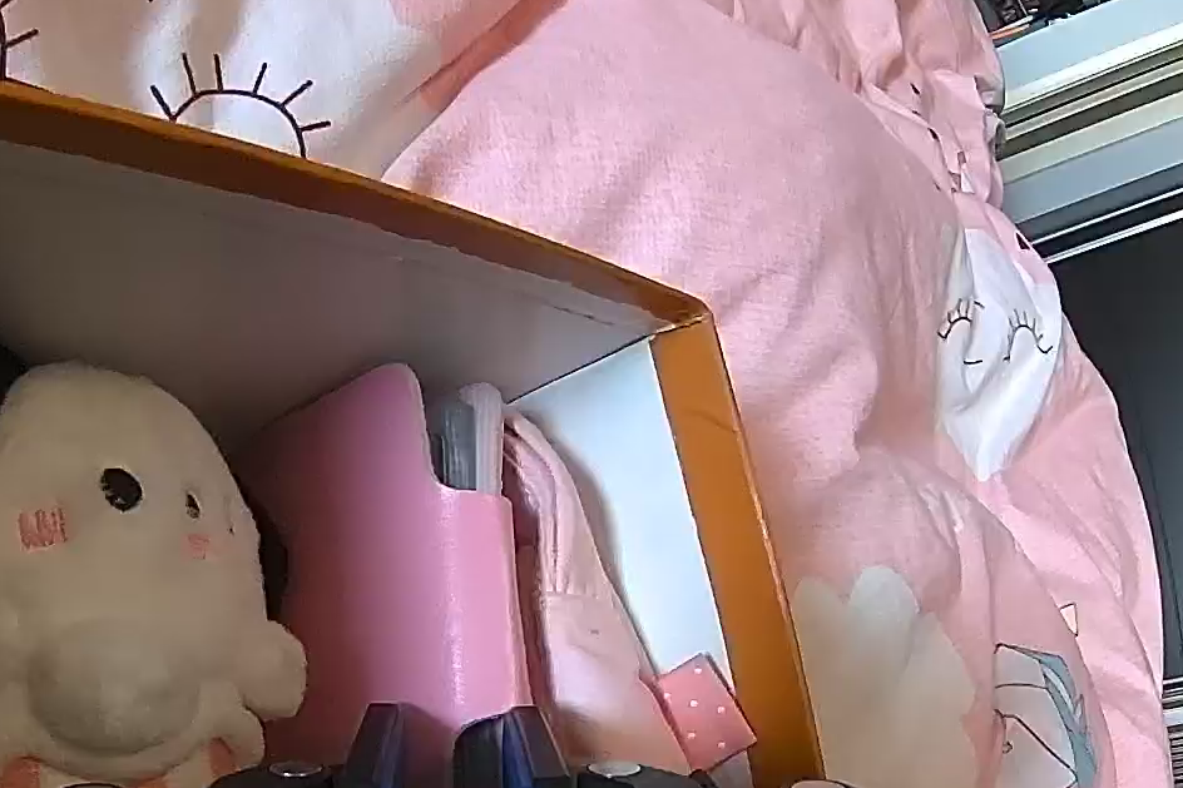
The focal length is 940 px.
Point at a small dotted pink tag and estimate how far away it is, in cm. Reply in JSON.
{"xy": [698, 698], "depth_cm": 18.0}
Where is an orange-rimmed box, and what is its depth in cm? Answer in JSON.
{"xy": [209, 172], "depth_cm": 10.7}
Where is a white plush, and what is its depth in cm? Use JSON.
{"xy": [84, 575], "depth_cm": 12.4}
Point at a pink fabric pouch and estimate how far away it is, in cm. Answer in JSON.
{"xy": [573, 575], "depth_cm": 18.3}
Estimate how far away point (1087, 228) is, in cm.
155.7
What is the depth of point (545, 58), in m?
0.282
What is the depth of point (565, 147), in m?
0.264
